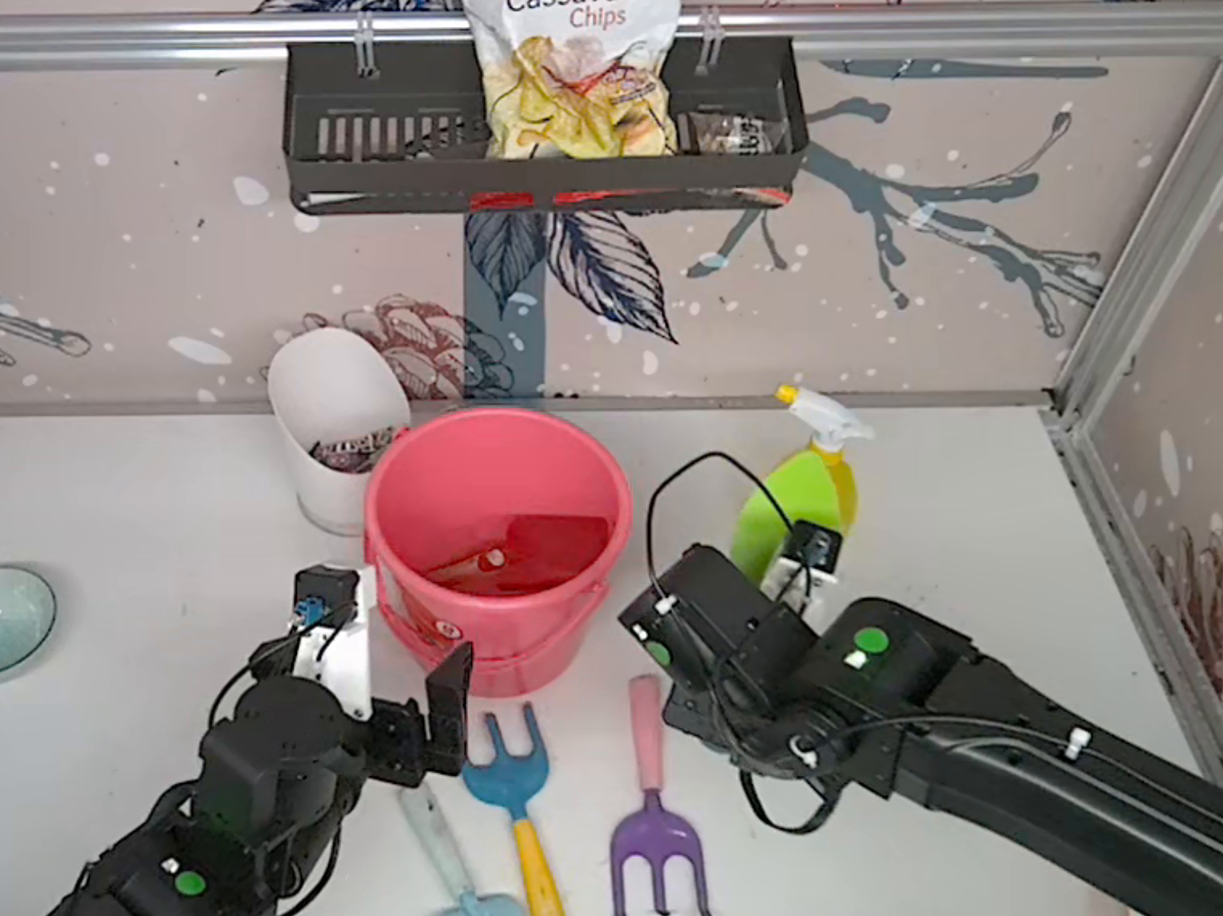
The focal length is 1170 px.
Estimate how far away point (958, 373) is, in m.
1.25
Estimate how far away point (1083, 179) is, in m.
1.11
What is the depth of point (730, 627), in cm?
59.7
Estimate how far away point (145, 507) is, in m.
1.15
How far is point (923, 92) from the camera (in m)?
1.04
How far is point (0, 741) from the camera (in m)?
0.98
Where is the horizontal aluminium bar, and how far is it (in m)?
(973, 36), 0.984 m
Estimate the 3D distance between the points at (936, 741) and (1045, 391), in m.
0.91
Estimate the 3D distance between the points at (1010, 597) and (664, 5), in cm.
62.4
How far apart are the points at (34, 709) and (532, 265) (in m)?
0.63
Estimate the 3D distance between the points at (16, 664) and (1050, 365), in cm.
107.7
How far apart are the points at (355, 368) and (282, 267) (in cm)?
14.7
